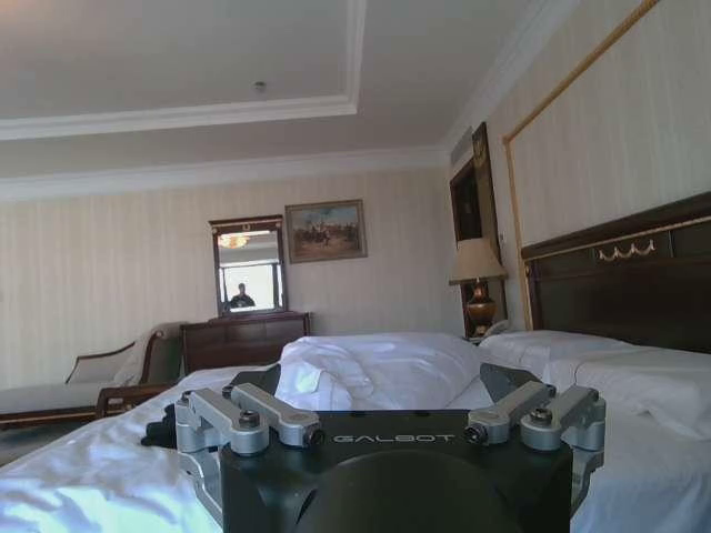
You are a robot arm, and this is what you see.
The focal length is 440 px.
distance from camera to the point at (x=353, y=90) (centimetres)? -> 337
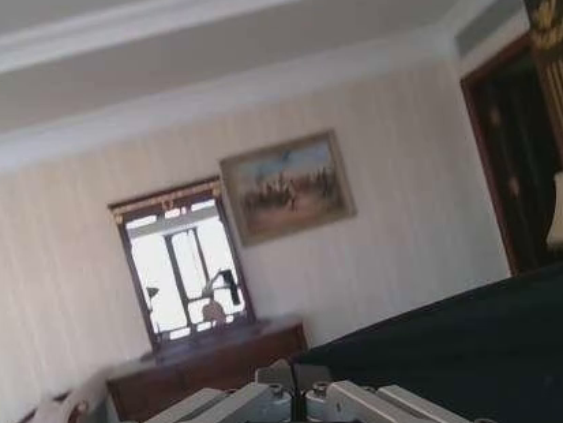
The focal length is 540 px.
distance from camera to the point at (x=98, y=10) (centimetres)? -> 254
